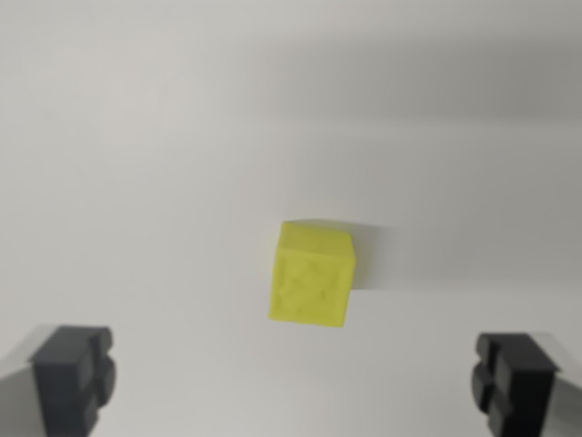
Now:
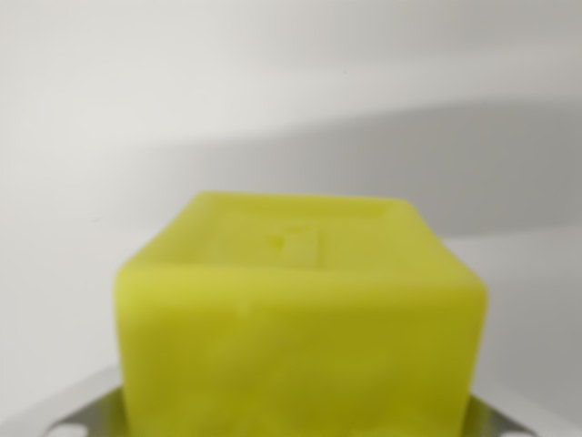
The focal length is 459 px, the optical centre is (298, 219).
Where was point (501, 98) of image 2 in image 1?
[433, 214]
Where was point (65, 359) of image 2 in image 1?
[155, 335]
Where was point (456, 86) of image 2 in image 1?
[408, 205]
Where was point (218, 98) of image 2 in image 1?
[268, 197]
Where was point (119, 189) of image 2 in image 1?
[202, 241]
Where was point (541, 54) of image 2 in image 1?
[459, 193]
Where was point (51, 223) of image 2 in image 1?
[159, 256]
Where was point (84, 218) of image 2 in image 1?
[179, 255]
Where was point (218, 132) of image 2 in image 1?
[266, 215]
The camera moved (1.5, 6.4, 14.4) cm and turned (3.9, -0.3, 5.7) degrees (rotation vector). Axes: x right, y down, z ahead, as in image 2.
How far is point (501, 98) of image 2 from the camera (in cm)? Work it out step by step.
Same point in image 1: (433, 214)
Lens distortion: small
With the camera's turn undone = (433, 214) rotated by (-3.9, 0.3, -5.7) degrees = (436, 232)
Disparity in y = 232 − 98 = 134 px
Pixels from centre = 232 − 219 = 13 px
Depth = (focal length × move down − pixels from centre × move ahead) ÷ disparity = (459 × 6.4 − 13 × 14.4) ÷ 134 = (2937.6 − 187.2) ÷ 134 = 2750.4 ÷ 134 = 20.5 cm
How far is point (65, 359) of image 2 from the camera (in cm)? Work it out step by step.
Same point in image 1: (155, 335)
Lens distortion: small
With the camera's turn undone = (155, 335) rotated by (-3.9, 0.3, -5.7) degrees = (169, 383)
Disparity in x = 169 − 65 = 104 px
Pixels from centre = 169 − 298 = -129 px
Depth = (focal length × move right − pixels from centre × move ahead) ÷ disparity = (459 × 1.5 − (-129) × 14.4) ÷ 104 = (688.5 − (-1857.6)) ÷ 104 = 2546.1 ÷ 104 = 24.5 cm
